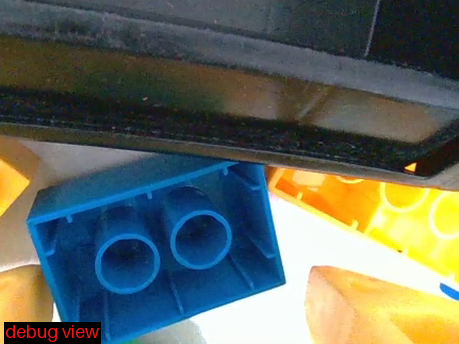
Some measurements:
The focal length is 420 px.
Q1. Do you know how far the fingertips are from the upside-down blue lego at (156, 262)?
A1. About 1.1 cm

